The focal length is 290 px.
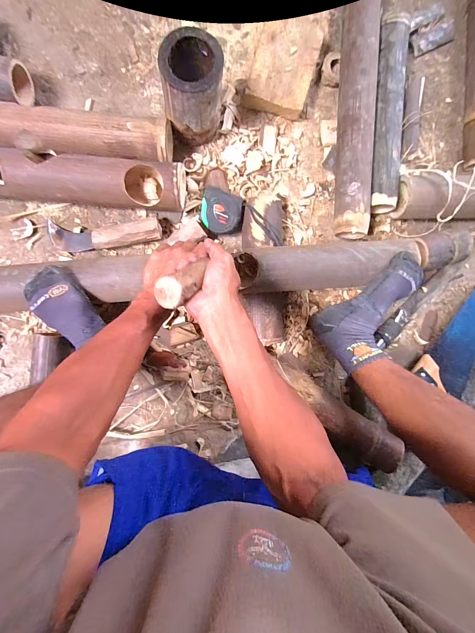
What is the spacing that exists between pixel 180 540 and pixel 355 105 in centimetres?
67.0

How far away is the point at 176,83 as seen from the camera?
43.3cm

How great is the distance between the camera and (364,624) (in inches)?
6.13

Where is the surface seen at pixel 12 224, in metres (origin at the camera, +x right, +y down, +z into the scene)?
(-0.425, -0.175, 0.545)

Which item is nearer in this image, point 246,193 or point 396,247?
point 396,247

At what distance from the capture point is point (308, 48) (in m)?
0.53

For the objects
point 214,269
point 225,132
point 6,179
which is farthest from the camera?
point 225,132

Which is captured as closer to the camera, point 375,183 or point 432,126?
point 375,183

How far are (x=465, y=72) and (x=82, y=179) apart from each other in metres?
0.78

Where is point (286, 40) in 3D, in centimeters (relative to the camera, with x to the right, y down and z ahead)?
(9.0, -50.3, 52.5)

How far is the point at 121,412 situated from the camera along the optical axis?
0.62 metres

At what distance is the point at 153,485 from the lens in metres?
0.40

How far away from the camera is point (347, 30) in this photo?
51.7cm

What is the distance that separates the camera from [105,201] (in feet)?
1.66

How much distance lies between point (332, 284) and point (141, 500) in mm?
432

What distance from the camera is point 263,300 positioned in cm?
55.2

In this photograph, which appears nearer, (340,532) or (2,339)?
(340,532)

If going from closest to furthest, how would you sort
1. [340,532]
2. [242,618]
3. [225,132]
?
1. [242,618]
2. [340,532]
3. [225,132]

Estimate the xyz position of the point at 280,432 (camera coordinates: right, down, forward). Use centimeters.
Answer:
(4.8, 12.9, 32.2)

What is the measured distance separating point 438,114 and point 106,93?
2.231 feet

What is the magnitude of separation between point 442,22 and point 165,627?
38.86 inches

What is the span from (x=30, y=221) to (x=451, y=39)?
916 mm

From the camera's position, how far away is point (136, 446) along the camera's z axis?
2.018 feet
